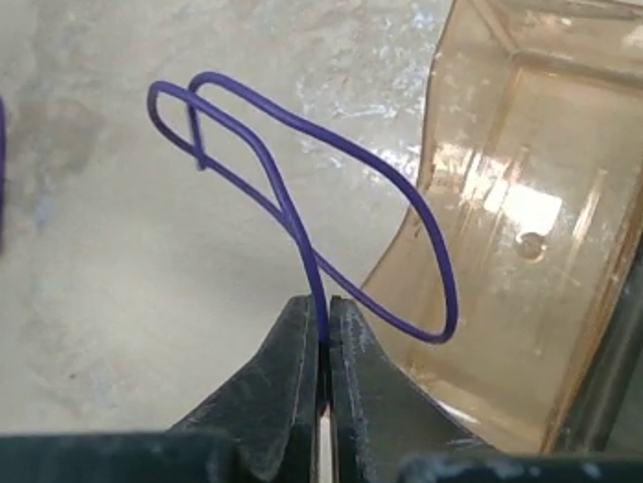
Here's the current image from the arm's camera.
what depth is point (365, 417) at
3.3in
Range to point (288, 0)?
14.0in
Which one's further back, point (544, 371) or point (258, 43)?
Point (258, 43)
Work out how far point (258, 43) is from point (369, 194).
4.0in
